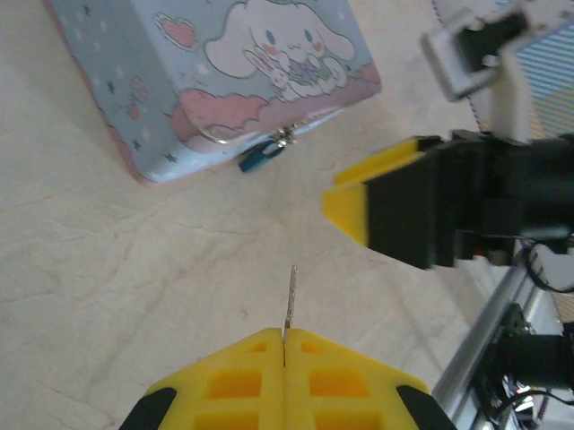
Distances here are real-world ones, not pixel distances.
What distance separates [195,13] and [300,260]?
173 mm

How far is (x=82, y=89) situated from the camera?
19.0cm

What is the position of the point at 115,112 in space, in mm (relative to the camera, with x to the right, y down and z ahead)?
(-86, -54, 181)

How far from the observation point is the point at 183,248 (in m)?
0.207

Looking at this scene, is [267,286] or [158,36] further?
[267,286]

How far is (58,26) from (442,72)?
0.667 feet

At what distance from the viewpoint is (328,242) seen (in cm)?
29.1

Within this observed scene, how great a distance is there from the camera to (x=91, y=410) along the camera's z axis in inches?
6.25

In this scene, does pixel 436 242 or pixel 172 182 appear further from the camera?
pixel 172 182

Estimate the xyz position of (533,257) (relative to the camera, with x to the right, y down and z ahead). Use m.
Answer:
(0.475, 0.078, 0.659)

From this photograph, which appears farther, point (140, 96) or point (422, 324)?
point (422, 324)

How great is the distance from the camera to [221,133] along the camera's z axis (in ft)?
0.491

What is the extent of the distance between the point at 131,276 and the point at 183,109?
0.094 m

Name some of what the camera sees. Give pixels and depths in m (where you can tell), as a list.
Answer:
- thin key (290, 300)
- tin (179, 81): 0.143 m

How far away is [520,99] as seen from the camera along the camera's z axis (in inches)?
6.54

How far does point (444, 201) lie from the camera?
171 mm

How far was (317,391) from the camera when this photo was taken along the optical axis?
2.91 inches

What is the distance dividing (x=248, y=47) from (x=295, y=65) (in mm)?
32
